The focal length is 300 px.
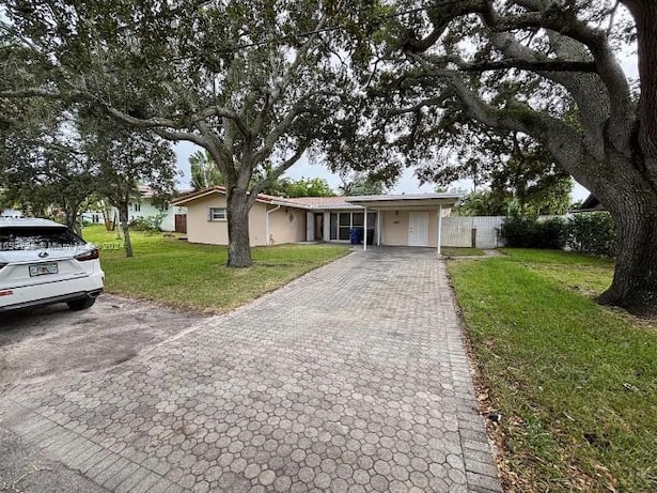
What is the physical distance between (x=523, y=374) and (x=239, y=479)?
113 inches

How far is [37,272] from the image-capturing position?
3.97 meters

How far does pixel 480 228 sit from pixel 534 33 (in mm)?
11628

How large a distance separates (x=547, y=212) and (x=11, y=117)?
30678 millimetres

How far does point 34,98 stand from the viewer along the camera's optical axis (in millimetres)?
8140

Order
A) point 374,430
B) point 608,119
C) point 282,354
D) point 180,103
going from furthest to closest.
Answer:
1. point 180,103
2. point 608,119
3. point 282,354
4. point 374,430

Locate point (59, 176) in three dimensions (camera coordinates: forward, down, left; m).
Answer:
(9.77, -2.32, 9.00)

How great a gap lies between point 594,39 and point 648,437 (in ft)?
17.6

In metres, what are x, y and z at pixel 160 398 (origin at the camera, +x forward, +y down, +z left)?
(2.65, 1.37, 1.52)

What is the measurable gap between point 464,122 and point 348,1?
7526 mm

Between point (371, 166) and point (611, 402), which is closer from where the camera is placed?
point (611, 402)

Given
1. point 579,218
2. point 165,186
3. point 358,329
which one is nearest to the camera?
point 358,329

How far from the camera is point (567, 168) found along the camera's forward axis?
231 inches

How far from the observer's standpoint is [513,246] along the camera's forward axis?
16.8 m

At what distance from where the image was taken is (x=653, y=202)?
4861 mm

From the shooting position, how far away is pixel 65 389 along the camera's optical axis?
276 centimetres

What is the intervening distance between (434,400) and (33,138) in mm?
12846

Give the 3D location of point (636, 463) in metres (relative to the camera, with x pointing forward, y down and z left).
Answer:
(1.94, 1.41, -2.00)

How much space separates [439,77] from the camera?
796cm

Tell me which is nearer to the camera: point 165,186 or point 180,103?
point 180,103

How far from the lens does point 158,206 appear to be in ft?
42.4

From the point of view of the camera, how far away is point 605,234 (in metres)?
12.6

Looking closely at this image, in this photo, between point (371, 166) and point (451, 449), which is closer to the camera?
point (451, 449)
